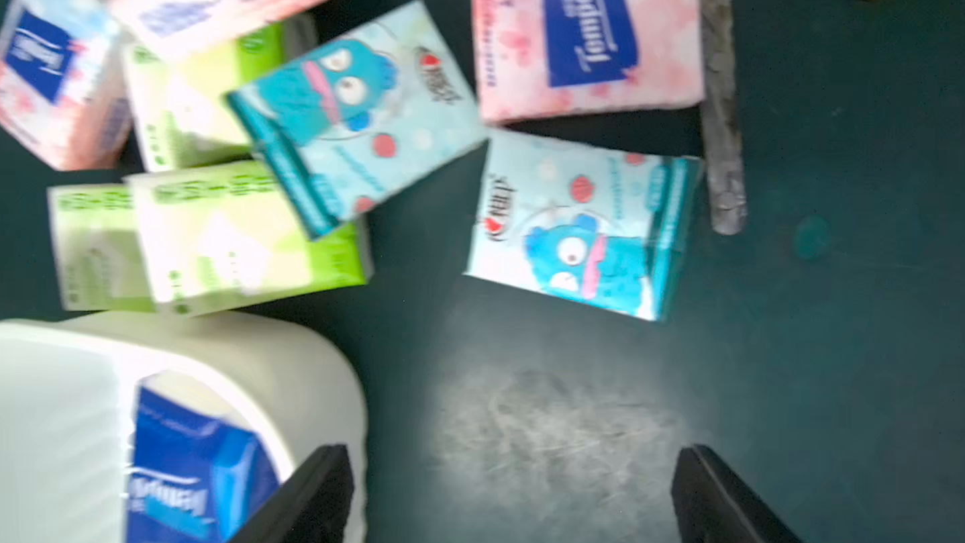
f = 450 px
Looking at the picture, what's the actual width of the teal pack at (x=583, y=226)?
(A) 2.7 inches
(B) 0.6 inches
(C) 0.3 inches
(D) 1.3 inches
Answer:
A
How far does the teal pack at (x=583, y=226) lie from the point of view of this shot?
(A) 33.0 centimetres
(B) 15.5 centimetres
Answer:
B
